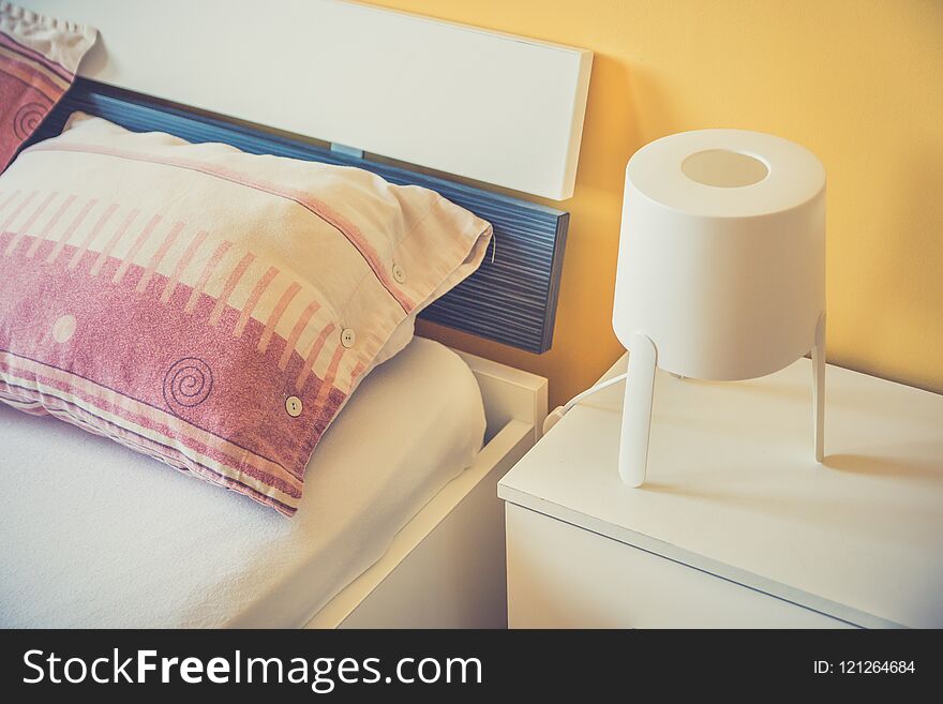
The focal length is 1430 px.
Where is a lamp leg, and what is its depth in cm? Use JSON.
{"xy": [638, 410], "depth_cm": 148.4}
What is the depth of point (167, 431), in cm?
154.4
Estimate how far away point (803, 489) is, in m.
1.526
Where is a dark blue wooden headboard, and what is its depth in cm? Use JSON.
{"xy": [473, 301], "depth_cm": 185.9}
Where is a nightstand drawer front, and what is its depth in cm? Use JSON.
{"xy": [625, 583], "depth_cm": 152.5}
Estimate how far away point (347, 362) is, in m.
1.630
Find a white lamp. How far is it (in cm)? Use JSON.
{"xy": [719, 268], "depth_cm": 137.8}
